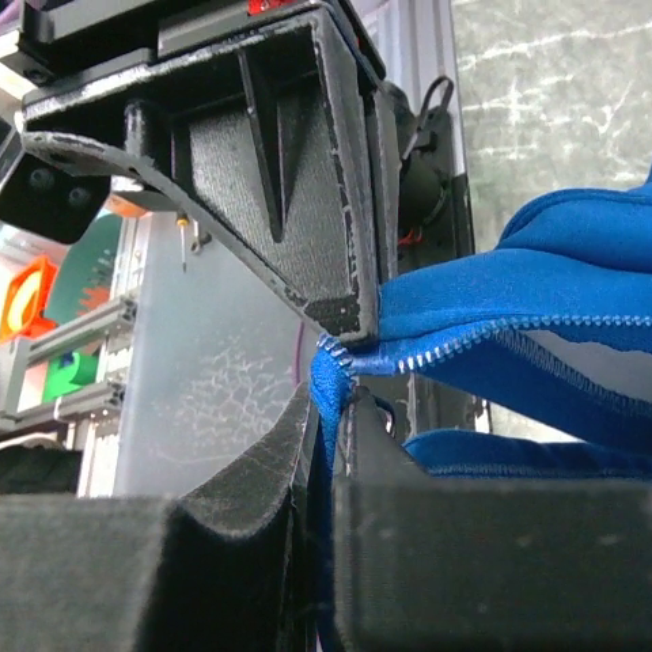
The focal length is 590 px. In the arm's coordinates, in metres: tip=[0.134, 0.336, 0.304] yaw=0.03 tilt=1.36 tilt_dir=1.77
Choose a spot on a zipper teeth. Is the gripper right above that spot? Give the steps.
Zipper teeth: pixel (421, 360)
Where the gripper would land: (640, 513)
Error right in the picture ≈ 0.024 m, ignoring height (the point only appears left of the landing spot because of the viewpoint)
Error up in the picture ≈ 0.004 m
Picture right, in the arm's axes = (cos(yaw), sin(yaw)) = (cos(0.03), sin(0.03)) = (1.000, 0.030)
Picture up, in the arm's axes = (-sin(yaw), cos(yaw)) = (-0.030, 1.000)
Move = error right × picture right + error up × picture up = 0.024 × (1.000, 0.030) + 0.004 × (-0.030, 1.000) = (0.024, 0.005) m
Target = tip + move = (0.134, 0.336) + (0.024, 0.005) = (0.158, 0.341) m
Length of the move = √(0.024² + 0.005²) = 0.025 m
Lined up (within 0.02 m)? 0.025 ≥ 0.02, so no
